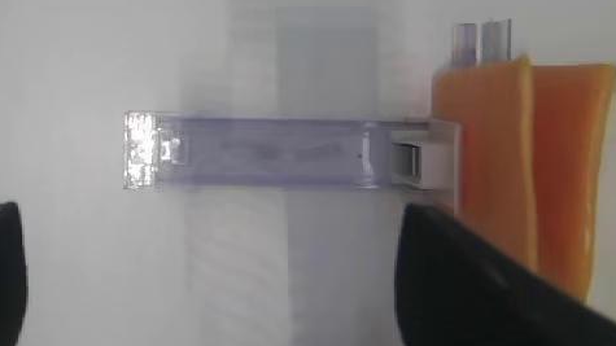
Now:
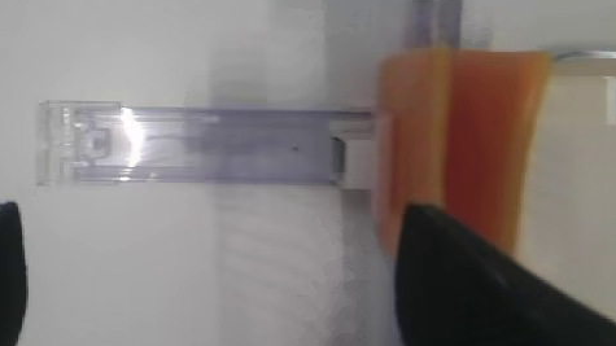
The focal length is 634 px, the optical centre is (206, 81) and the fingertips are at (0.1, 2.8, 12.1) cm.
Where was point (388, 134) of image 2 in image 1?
[460, 140]
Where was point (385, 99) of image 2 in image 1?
[447, 110]
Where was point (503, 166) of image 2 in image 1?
[585, 164]
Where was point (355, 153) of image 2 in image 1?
[431, 157]
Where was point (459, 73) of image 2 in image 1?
[539, 84]
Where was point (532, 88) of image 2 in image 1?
[601, 96]
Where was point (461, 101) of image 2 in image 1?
[541, 109]
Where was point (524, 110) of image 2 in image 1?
[596, 116]
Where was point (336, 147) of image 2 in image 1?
[403, 153]
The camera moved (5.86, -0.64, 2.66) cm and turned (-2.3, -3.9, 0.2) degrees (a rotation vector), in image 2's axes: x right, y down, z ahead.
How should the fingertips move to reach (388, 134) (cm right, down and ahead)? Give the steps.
Match in image 1: (460, 140)
Lens distortion: small
Without the rotation = (460, 140) rotated by (2.3, 3.9, -0.2) degrees = (511, 115)
Parallax in x = 511 − 388 = 123 px
Pixels from centre = 511 − 206 = 305 px
Depth = (focal length × move right − pixels from centre × move ahead) ÷ parallax = (634 × 5.86 − 305 × 2.66) ÷ 123 = (3715.24 − 811.3) ÷ 123 = 2903.94 ÷ 123 = 23.6 cm
Right of the camera = (x − centre x) × depth ÷ focal length = (388 − 206) × 23.6 ÷ 634 = 6.8 cm
Down from the camera = (y − centre y) × depth ÷ focal length = (134 − 81) × 23.6 ÷ 634 = 2.0 cm
From the fingertips = (right, down, depth) − fingertips = (6.8, 2.0, 23.6) − (0.1, 2.8, 12.1) = (6.7, -0.8, 11.5) cm
Between the fingers? no
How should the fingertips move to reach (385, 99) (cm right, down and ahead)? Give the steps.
Match in image 1: (447, 110)
Lens distortion: small
Without the rotation = (447, 110) rotated by (2.3, 3.9, -0.2) degrees = (498, 84)
Parallax in x = 498 − 385 = 113 px
Pixels from centre = 498 − 206 = 292 px
Depth = (focal length × move right − pixels from centre × move ahead) ÷ parallax = (634 × 5.86 − 292 × 2.66) ÷ 113 = (3715.24 − 776.72) ÷ 113 = 2938.52 ÷ 113 = 26.0 cm
Right of the camera = (x − centre x) × depth ÷ focal length = (385 − 206) × 26.0 ÷ 634 = 7.3 cm
Down from the camera = (y − centre y) × depth ÷ focal length = (99 − 81) × 26.0 ÷ 634 = 0.7 cm
From the fingertips = (right, down, depth) − fingertips = (7.3, 0.7, 26.0) − (0.1, 2.8, 12.1) = (7.2, -2.1, 13.9) cm
Between the fingers? no
